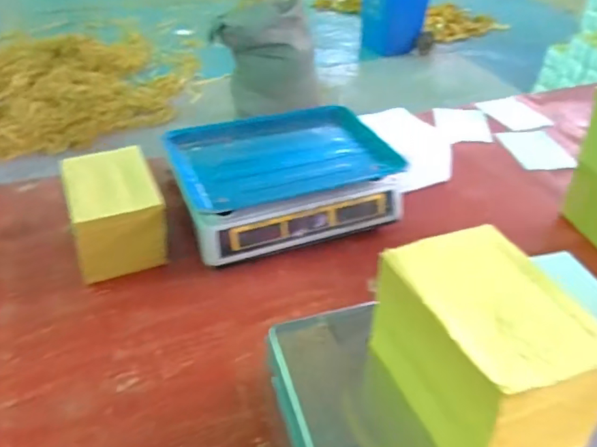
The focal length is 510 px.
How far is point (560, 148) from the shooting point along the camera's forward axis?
96.7 cm

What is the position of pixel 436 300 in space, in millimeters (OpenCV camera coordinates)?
(108, 60, 400)

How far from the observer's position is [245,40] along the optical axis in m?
2.422

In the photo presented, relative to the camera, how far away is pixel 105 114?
8.819 feet

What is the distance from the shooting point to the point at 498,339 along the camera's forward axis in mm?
372

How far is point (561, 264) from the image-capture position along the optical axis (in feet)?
2.445

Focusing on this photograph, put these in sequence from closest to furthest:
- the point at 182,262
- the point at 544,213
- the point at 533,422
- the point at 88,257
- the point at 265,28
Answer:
the point at 533,422, the point at 88,257, the point at 182,262, the point at 544,213, the point at 265,28

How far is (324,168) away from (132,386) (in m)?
0.407

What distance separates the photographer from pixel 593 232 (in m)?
0.753

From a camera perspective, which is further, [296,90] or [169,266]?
[296,90]

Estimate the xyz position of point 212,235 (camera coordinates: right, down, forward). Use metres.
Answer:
(-0.116, 0.016, 0.686)

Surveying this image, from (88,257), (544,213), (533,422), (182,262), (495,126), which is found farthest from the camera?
(495,126)

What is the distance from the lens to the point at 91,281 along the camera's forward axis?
0.693 metres

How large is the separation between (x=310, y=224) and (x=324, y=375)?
0.307 m

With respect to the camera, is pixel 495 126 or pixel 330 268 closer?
pixel 330 268

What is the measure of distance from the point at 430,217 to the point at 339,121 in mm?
225

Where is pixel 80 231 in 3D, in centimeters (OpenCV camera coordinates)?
(-27.7, 1.0, 64.7)

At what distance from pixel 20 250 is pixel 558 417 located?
752mm

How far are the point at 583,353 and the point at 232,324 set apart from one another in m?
0.415

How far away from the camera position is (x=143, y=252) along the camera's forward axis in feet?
2.316

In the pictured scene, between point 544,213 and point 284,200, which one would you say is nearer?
point 284,200

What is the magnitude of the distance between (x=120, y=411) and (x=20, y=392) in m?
0.116

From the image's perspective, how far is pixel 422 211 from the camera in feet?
2.742
